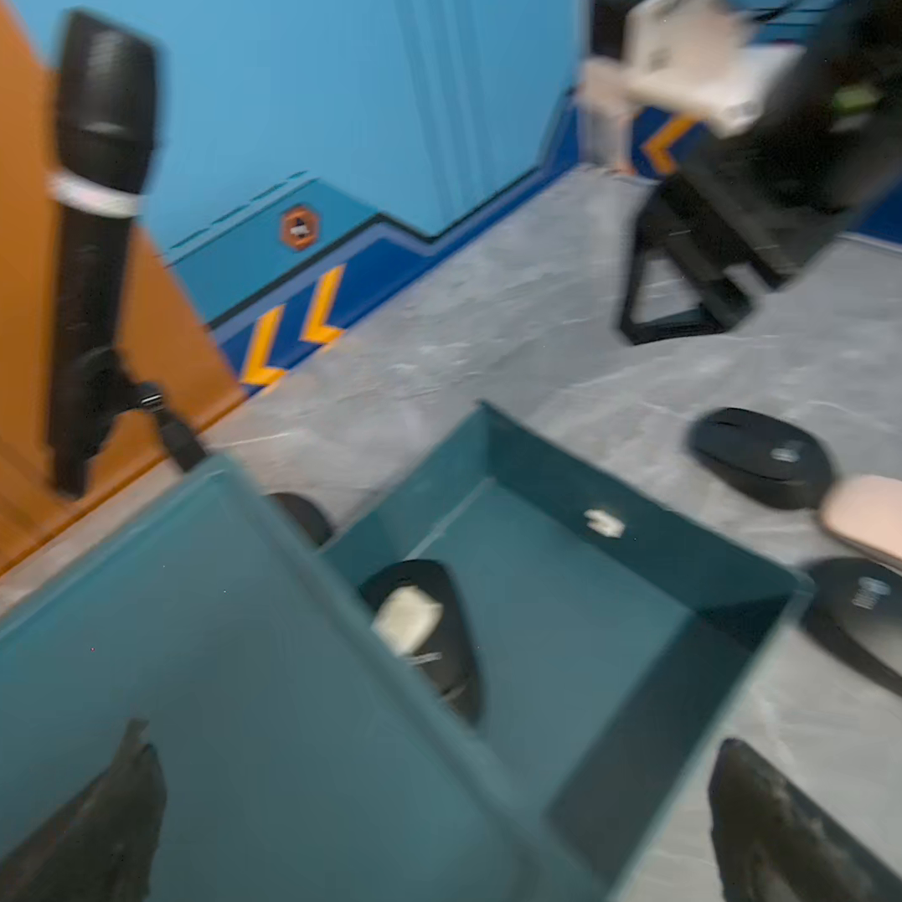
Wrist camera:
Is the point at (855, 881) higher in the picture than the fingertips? No
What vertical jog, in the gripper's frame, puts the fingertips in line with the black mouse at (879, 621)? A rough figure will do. Down 13 centimeters
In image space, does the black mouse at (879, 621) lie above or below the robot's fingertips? Above
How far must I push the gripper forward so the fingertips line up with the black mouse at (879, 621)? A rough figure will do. 18 centimeters
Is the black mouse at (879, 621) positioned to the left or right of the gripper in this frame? Right
